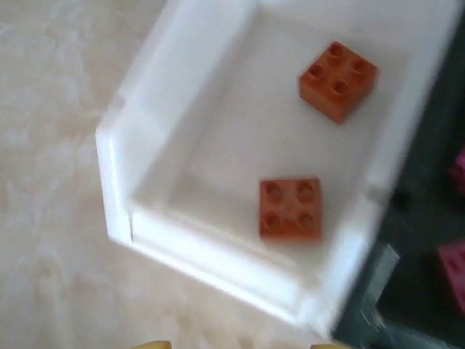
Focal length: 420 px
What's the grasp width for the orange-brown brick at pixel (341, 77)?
Side to side, the width of the orange-brown brick at pixel (341, 77) is about 1.3 inches.
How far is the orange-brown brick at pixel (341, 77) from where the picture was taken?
The camera is separated from the orange-brown brick at pixel (341, 77) by 8.8 inches.
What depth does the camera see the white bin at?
The image puts the white bin at a depth of 9.9 inches.
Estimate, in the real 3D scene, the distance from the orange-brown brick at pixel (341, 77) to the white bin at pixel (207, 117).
Straight-line distance, the orange-brown brick at pixel (341, 77) to the white bin at pixel (207, 117): 3.2 inches.
